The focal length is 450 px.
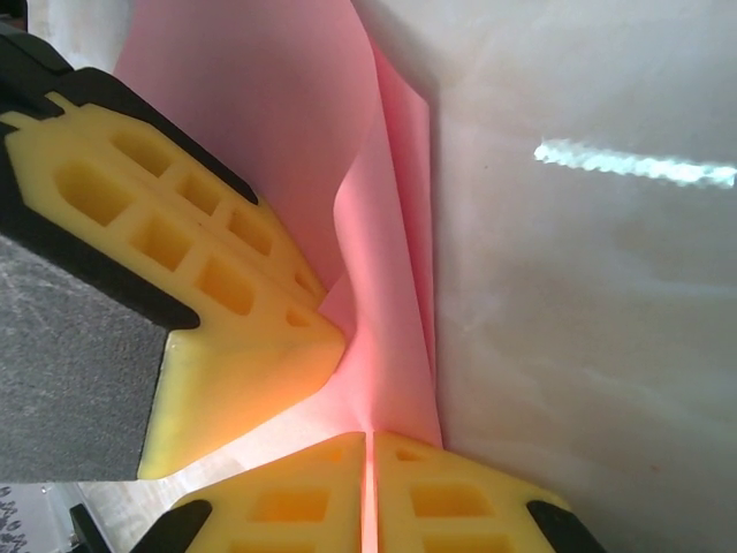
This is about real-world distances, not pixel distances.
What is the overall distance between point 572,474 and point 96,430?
0.07 m

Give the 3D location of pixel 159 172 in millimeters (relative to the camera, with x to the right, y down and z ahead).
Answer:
(-38, -20, 81)

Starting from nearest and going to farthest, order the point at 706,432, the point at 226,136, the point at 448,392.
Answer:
the point at 706,432 → the point at 448,392 → the point at 226,136

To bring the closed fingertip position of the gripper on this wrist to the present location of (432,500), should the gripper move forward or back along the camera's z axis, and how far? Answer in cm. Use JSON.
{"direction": "back", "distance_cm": 2.2}

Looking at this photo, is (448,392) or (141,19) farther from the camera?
(141,19)

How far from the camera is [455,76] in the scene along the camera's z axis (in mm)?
65

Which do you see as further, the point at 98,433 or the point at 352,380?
the point at 352,380

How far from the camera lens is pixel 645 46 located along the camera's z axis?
0.05 meters

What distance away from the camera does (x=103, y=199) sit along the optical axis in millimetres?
66

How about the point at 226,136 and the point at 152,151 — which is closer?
the point at 152,151

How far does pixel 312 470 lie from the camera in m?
0.07

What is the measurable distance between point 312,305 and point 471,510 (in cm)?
4.4

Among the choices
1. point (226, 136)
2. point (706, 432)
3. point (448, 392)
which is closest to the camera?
point (706, 432)

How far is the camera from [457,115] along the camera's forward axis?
0.07 m

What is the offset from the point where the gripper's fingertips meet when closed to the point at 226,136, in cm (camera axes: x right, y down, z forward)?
(-3.5, -7.0, 1.4)

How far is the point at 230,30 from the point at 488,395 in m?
0.09

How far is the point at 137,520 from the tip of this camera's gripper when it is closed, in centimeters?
24.7

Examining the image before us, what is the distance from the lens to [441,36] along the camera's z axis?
0.07 m

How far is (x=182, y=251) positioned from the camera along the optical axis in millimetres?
68

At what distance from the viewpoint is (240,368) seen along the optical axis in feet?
0.21

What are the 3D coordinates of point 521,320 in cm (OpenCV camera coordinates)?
(2.2, 0.6, 6.7)

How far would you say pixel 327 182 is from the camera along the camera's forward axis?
0.09 m

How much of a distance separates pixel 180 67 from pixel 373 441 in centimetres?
10.3

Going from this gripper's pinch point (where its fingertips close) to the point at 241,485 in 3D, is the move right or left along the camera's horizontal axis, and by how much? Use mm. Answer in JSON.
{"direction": "left", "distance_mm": 20}

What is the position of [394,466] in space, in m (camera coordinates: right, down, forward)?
(0.004, 0.030, 0.073)

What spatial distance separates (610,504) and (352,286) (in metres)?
0.05
